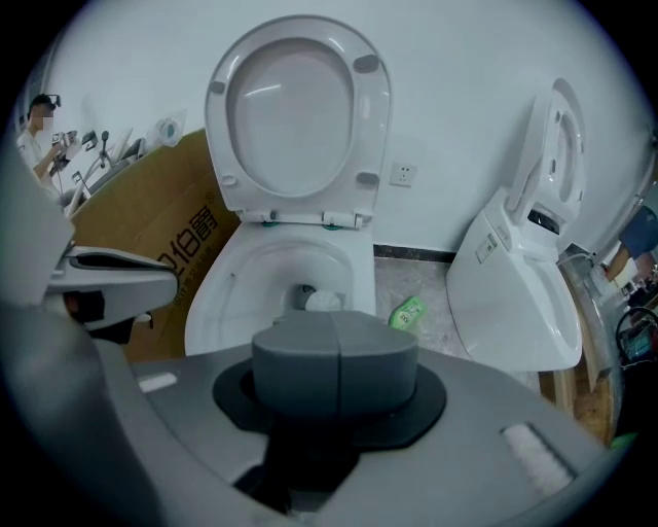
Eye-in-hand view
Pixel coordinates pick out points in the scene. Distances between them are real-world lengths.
The Euclidean distance from the point at (438,183) to the point at (212,243) measures 79.1 cm.
As the crow flies, the point at (253,271) to the point at (444,143) is 70.3 cm.
The point at (444,143) lies at roughly 36.4 cm from the camera.
The point at (438,183) sits 47.5 cm from the camera.
Of the point at (253,271) and the point at (276,171), the camera is farther from the point at (253,271).
From the camera, the point at (234,224) is more distant than the point at (212,243) by 8.8 cm.
